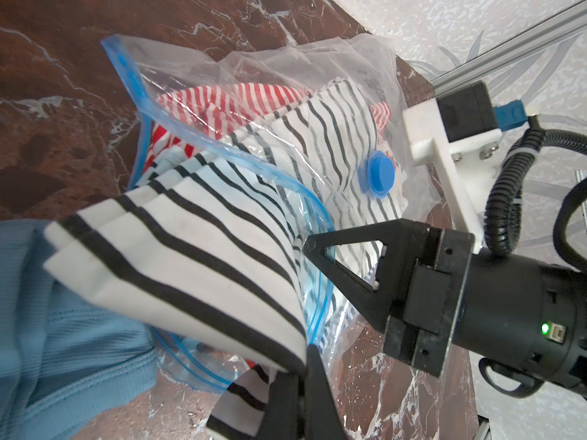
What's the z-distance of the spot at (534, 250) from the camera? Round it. Around 48cm.
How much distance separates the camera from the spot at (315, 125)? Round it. I'd estimate 25cm.
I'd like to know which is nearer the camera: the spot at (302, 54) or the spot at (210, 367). The spot at (210, 367).
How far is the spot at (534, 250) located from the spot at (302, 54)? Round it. Around 56cm, point to point.
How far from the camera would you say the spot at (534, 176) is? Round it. The depth is 48cm.
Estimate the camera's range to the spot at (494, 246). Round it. Estimated at 13cm.
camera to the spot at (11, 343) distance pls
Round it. Depth: 11cm.
